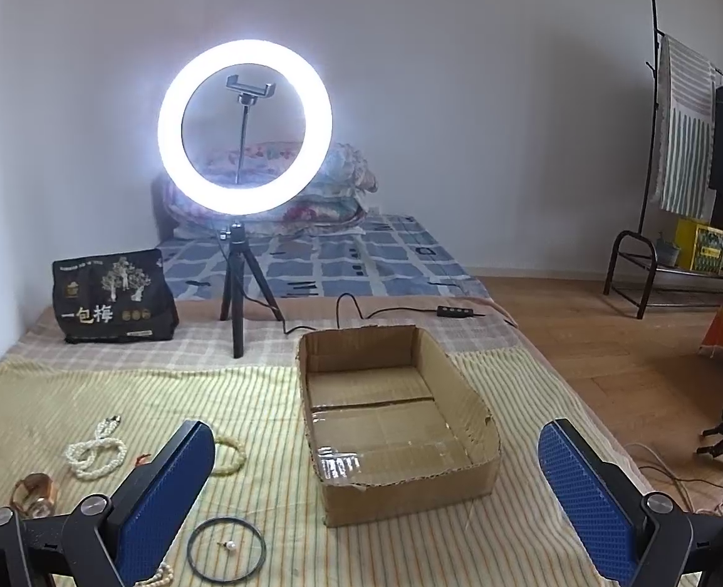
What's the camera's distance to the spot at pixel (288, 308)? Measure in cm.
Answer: 72.8 cm
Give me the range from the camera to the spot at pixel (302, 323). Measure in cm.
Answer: 67.4 cm
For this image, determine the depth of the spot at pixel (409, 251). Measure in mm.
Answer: 1228 mm
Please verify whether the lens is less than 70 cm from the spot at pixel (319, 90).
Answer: yes
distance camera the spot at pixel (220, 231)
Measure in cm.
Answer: 129.4 cm
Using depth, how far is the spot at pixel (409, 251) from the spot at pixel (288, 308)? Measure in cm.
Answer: 60.1 cm
